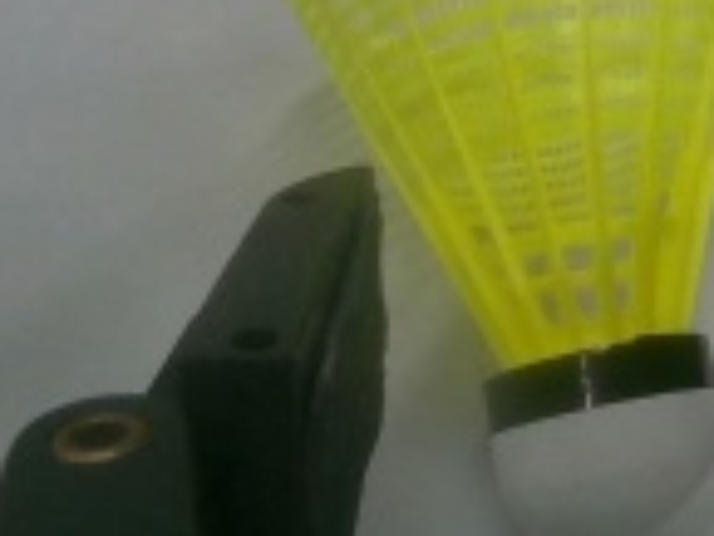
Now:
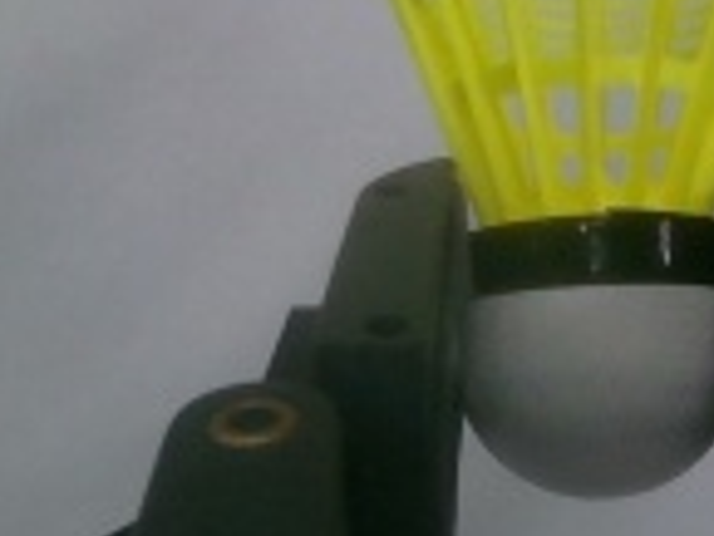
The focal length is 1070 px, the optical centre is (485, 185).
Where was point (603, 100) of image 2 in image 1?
moved
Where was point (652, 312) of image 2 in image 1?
moved
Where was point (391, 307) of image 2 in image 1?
on the gripper
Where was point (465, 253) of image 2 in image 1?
on the gripper
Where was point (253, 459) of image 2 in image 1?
on the gripper
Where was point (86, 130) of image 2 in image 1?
out of view
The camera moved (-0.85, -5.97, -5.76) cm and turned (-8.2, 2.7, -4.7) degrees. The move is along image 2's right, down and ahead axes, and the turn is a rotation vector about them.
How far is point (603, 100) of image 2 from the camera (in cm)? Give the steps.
Same point in image 1: it moved, so can't triangulate
Estimated depth ≈ 8.1 cm
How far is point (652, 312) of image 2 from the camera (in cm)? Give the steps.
Same point in image 1: it moved, so can't triangulate
Estimated depth ≈ 8.0 cm
